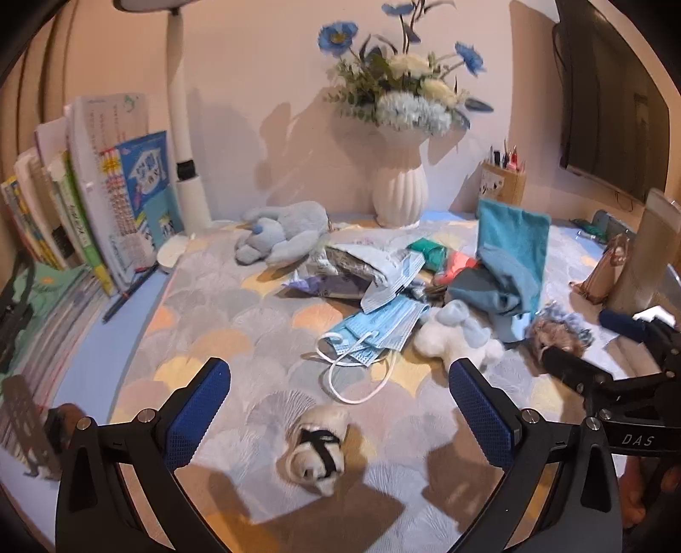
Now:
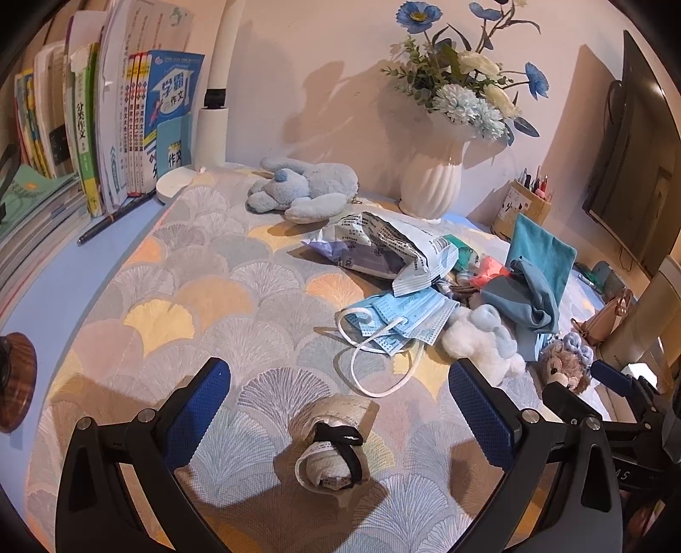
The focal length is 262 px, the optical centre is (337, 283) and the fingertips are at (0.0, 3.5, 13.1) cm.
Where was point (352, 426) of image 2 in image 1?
[325, 429]
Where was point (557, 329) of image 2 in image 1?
[545, 300]
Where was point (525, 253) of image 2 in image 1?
[494, 237]
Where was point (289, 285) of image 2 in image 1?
[278, 323]
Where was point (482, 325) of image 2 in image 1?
[448, 322]
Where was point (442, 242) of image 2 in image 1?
[401, 254]
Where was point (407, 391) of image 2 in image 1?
[385, 393]
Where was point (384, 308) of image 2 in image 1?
[356, 326]
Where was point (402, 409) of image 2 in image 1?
[381, 409]
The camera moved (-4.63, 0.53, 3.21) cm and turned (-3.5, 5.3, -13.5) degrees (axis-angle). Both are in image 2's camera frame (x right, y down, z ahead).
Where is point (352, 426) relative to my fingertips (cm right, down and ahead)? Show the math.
Match in image 1: (325, 429)
Lens distortion: too large to triangulate
Estimated depth ≈ 11.3 cm
Right of the camera ≈ 0.7 cm
Down from the camera ≈ 6.9 cm
Offset = (right, down, depth) - fingertips = (0.7, 6.9, 11.3) - (0.0, 3.5, 13.1) = (0.7, 3.4, -1.8) cm
Between the fingers? no
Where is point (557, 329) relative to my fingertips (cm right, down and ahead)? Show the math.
Match in image 1: (545, 300)
Lens distortion: too large to triangulate
Estimated depth ≈ 15.6 cm
Right of the camera ≈ 18.1 cm
Down from the camera ≈ 3.7 cm
Offset = (right, down, depth) - fingertips = (18.1, 3.7, 15.6) - (0.0, 3.5, 13.1) = (18.1, 0.2, 2.5) cm
Between the fingers? no
